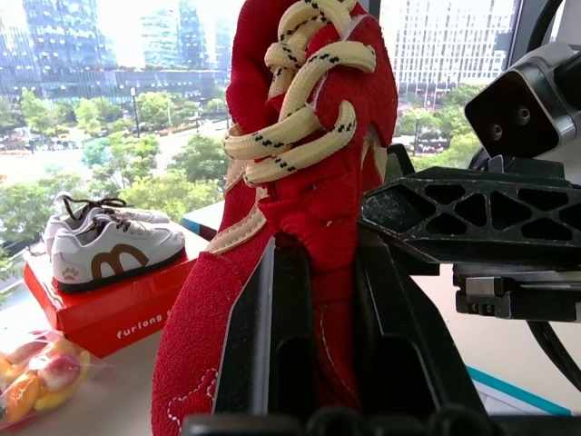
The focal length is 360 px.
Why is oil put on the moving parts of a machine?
Oil reduces friction, so the parts move smoothly and wear out more slowly.
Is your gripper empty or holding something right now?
Your gripper is holding a shoe.
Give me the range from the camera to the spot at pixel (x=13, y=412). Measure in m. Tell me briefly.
0.285 metres, roughly.
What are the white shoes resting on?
The white shoes are resting on a shoebox.
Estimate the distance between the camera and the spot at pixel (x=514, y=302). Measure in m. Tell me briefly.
0.128 metres.
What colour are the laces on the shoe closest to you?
The laces are cream with black flecks.
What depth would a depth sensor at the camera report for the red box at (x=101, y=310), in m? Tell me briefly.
Estimated at 0.361 metres.
